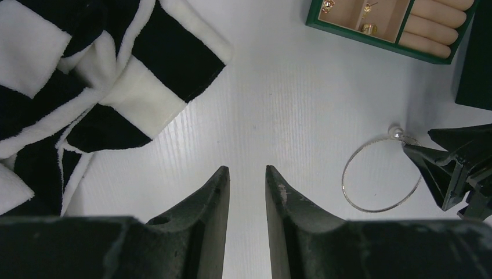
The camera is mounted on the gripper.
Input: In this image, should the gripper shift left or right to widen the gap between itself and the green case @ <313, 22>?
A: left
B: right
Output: A
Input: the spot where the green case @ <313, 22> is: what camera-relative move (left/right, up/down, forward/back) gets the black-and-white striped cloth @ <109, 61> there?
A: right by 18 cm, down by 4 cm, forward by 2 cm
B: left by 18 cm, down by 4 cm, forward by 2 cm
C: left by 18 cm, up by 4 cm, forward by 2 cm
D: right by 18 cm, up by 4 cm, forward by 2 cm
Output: D
